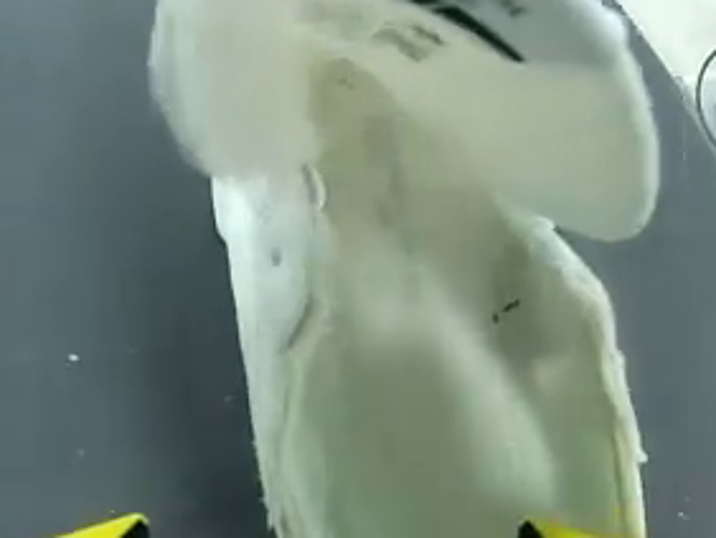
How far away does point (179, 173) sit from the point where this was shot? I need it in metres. 0.209
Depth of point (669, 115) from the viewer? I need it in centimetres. 23.8
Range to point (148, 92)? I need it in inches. 8.7
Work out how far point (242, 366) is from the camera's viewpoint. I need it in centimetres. 18.6
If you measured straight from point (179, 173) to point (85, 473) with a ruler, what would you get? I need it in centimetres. 12.4
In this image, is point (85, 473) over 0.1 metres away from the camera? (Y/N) Y.
